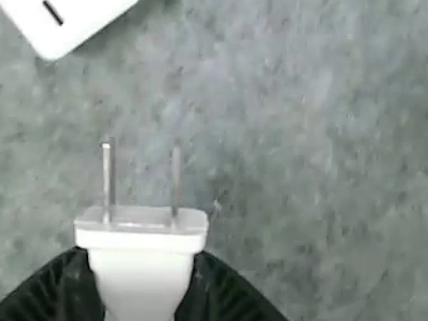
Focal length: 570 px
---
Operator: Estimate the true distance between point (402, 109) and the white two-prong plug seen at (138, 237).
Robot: Approx. 9.3 cm.
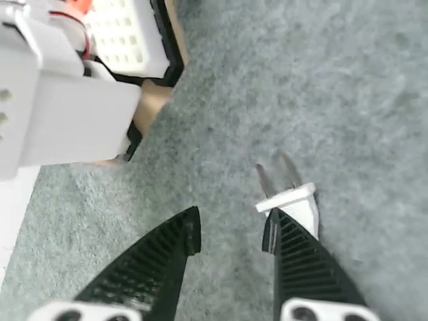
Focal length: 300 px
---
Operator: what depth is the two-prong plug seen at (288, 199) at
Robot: Approx. 12.6 cm.
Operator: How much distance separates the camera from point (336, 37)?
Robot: Approx. 11.5 cm.
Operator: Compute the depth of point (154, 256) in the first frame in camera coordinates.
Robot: Approx. 11.3 cm.
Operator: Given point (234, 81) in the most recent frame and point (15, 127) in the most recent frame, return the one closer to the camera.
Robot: Point (15, 127) in the most recent frame.
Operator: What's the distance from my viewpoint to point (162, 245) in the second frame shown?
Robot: Approx. 10.2 cm.
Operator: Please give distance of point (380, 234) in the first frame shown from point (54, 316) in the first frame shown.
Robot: Approx. 11.2 cm.
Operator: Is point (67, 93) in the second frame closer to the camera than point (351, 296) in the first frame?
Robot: Yep.
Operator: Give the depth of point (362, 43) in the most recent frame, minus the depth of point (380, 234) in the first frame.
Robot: -6.8 cm.
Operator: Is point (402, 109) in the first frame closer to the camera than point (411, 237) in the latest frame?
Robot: Nope.
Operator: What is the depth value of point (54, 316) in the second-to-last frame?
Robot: Approx. 10.1 cm.
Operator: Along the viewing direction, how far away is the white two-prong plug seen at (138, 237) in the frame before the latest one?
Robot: Approx. 11.2 cm.
